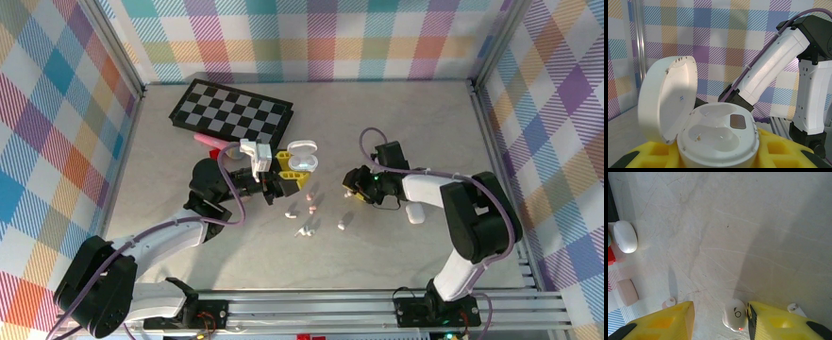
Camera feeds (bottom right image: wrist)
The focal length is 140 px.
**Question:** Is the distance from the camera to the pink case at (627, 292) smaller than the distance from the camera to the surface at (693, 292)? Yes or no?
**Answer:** no

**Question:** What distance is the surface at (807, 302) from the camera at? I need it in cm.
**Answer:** about 7.0cm

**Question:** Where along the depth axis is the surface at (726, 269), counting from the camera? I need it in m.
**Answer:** about 0.102m

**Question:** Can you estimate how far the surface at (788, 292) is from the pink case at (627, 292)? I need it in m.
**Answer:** about 0.319m

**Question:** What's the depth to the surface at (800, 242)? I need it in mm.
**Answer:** about 65mm

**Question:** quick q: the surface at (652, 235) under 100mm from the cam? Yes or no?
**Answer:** no

